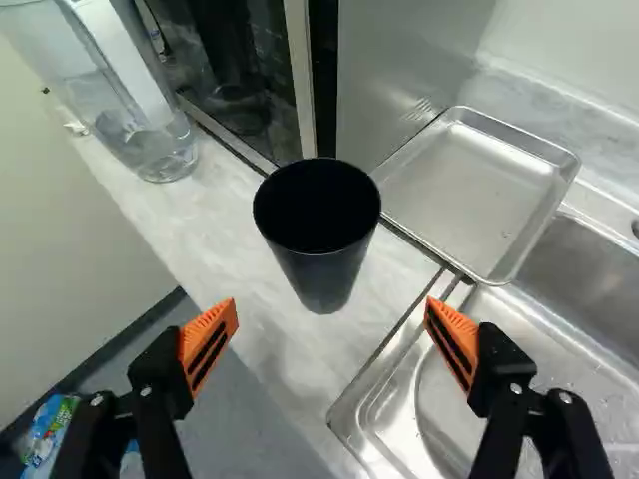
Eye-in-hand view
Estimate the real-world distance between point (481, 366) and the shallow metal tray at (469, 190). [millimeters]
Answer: 348 millimeters
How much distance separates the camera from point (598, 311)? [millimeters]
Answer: 408 millimeters
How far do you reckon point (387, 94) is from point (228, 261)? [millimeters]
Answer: 289 millimeters
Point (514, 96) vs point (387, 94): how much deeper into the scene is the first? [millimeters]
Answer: 144 millimeters
